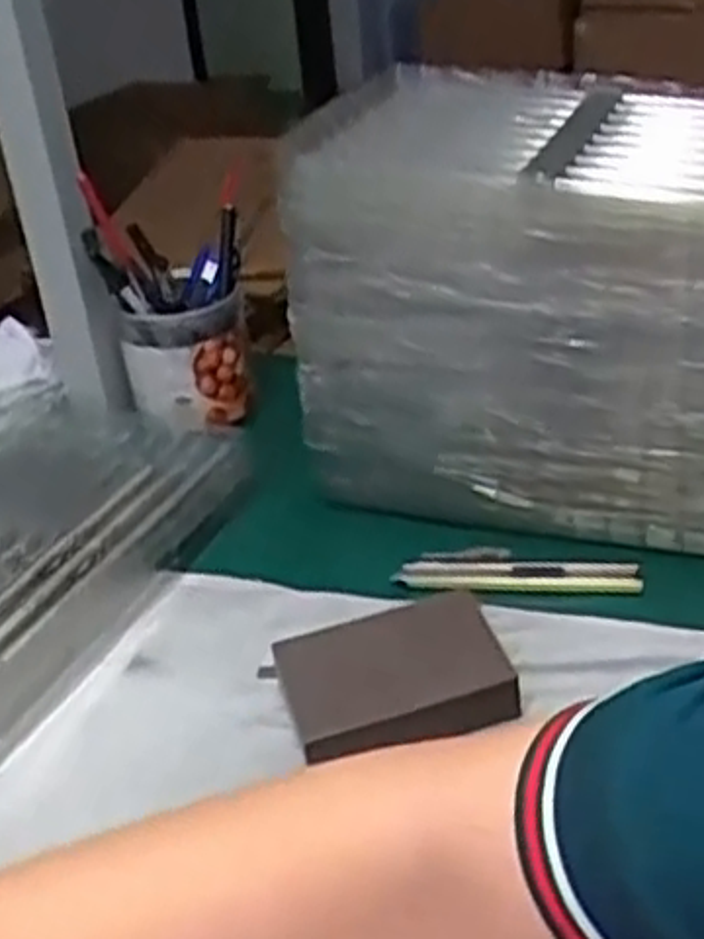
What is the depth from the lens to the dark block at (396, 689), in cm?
55.3
